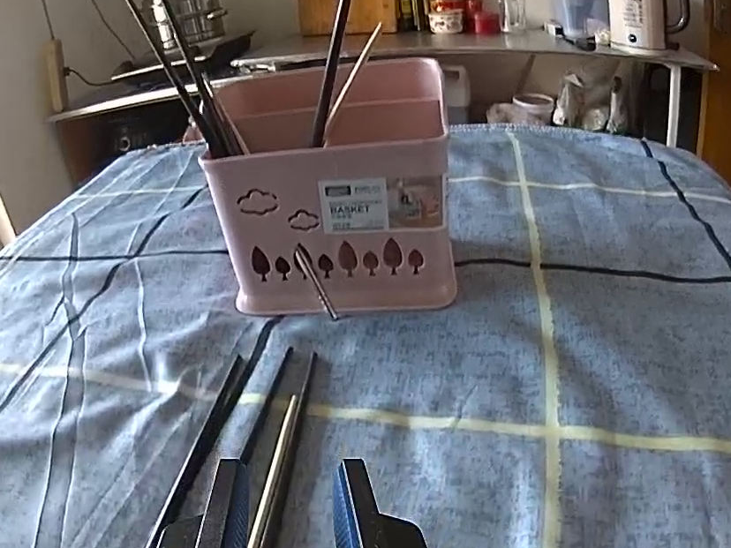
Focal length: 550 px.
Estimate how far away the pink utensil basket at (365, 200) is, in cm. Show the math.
Actual span ≈ 13.6 cm
Edges: (213, 196), (445, 182)
Apparent span = sqrt((445 - 213)^2 + (196 - 182)^2) = 232 px
Distance from the camera = focal length * actual span / apparent span = 550 * 13.6 / 232 = 32.2 cm
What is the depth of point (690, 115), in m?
1.016
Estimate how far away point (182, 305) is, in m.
0.375
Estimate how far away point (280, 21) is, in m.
1.555
